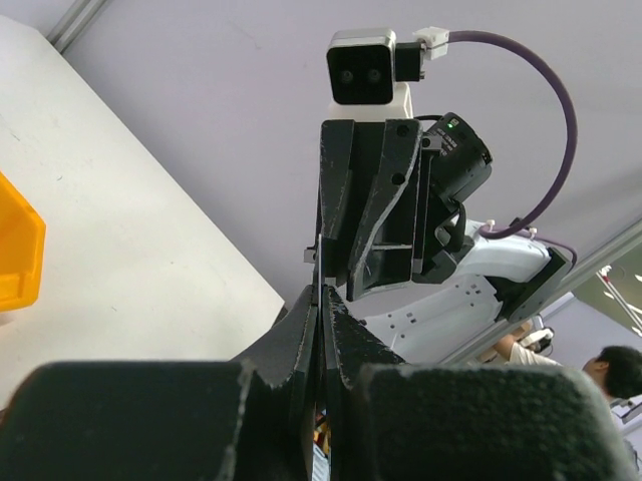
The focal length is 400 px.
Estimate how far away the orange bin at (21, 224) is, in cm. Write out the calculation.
Actual size ≈ 8.6 cm
Opposite edges: (22, 196), (22, 307)
Apparent size = 307 - 196 = 111 px
Distance from the camera = focal length · actual size / apparent size = 400 · 8.6 / 111 = 31.0 cm
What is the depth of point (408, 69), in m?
0.251
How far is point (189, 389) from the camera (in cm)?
3.2
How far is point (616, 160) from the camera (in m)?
0.715
